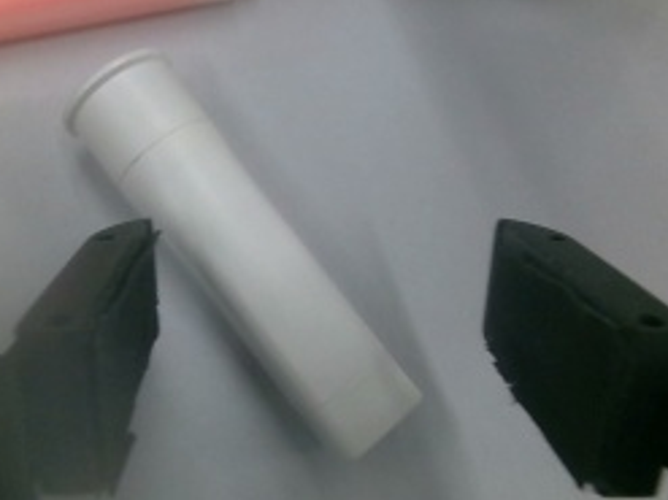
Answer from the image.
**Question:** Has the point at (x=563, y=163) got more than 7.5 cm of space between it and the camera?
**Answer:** Yes

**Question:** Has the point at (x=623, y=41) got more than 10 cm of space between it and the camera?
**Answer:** Yes

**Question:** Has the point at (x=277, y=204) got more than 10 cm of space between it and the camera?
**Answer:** Yes

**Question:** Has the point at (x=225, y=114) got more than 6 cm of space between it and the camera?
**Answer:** Yes

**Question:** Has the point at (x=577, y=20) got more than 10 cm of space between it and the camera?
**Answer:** Yes

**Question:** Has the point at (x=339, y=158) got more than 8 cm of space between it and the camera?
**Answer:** Yes

